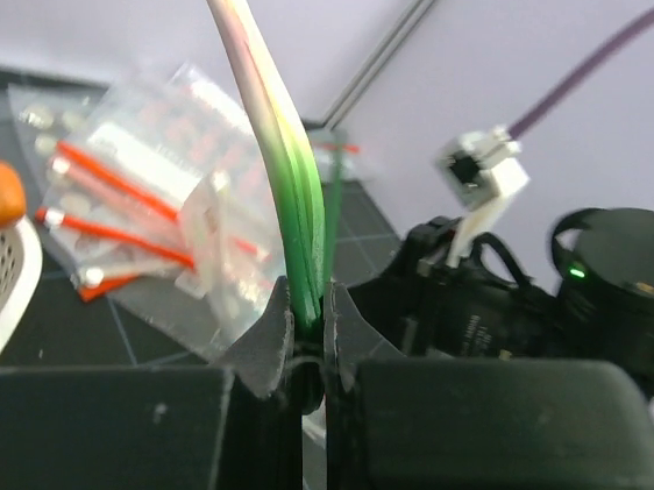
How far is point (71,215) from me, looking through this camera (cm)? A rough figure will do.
45 centimetres
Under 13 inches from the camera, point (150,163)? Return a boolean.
False
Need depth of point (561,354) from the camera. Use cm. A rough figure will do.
24 centimetres
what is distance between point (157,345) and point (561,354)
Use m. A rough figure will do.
0.34 metres
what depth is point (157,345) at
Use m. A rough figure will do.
0.43 metres
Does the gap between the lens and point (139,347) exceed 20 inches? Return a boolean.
False
